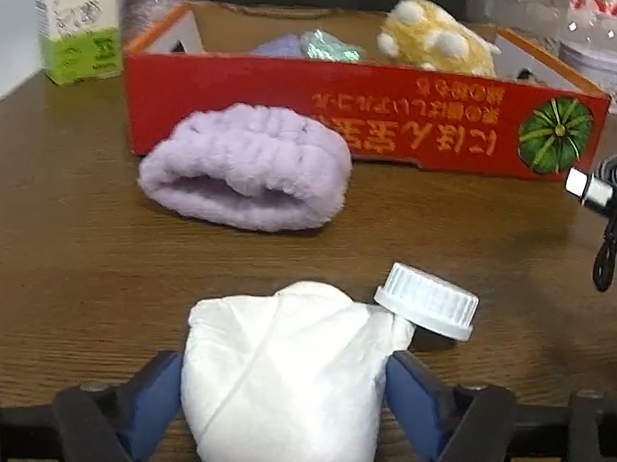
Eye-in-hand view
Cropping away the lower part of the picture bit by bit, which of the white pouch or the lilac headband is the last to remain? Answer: the lilac headband
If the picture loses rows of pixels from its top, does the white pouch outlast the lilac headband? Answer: yes
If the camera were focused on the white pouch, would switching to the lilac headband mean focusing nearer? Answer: no
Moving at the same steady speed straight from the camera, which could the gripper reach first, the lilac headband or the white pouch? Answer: the white pouch
